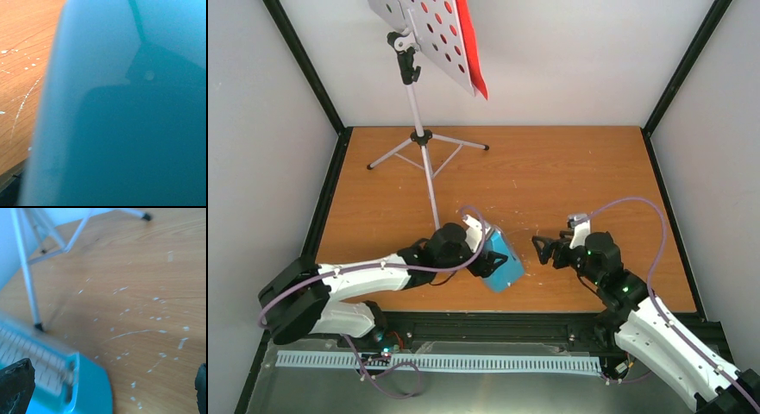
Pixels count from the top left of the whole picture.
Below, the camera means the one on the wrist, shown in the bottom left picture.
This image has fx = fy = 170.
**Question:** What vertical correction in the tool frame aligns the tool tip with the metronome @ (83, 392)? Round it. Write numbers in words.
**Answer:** Ten centimetres down

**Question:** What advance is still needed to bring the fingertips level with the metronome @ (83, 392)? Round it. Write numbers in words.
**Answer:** Five centimetres

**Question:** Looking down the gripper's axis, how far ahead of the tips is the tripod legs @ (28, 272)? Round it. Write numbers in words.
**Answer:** Twenty-eight centimetres

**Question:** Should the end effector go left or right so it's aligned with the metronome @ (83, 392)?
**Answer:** Left

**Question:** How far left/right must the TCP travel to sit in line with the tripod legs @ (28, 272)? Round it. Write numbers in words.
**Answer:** Nineteen centimetres to the left

